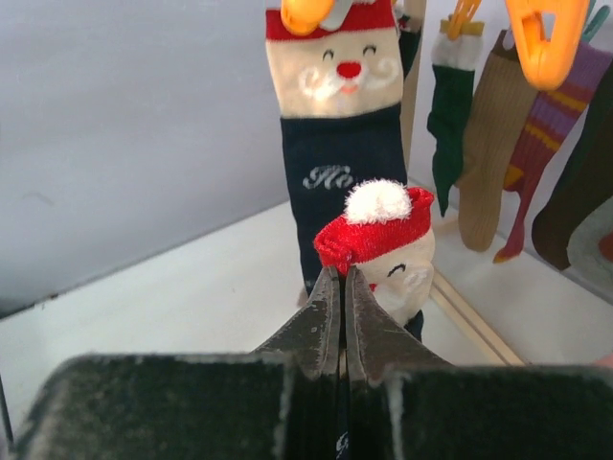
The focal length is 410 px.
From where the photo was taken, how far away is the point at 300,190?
0.25 metres

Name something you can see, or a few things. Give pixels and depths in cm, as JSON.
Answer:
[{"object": "Santa sock", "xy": [379, 240], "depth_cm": 14.6}]

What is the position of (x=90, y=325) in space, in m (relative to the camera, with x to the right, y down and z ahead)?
(-0.285, 0.127, 0.576)

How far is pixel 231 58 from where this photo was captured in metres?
0.64

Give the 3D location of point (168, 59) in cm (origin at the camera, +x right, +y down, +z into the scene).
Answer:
(-19.1, -23.7, 59.6)

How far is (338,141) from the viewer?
239 mm

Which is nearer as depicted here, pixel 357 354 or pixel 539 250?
pixel 357 354

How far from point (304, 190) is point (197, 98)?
46.7 centimetres

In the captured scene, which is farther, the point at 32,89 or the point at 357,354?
the point at 32,89

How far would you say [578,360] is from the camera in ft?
1.62

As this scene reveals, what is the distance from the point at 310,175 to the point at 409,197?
0.10 metres

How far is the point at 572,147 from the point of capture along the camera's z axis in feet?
1.50

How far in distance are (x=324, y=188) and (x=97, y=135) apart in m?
0.48

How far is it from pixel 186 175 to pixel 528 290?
1.875 feet

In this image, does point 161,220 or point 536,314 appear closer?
point 536,314

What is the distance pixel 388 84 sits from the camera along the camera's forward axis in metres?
0.23

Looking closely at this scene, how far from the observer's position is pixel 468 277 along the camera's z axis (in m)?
0.61

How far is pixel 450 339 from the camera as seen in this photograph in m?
0.53
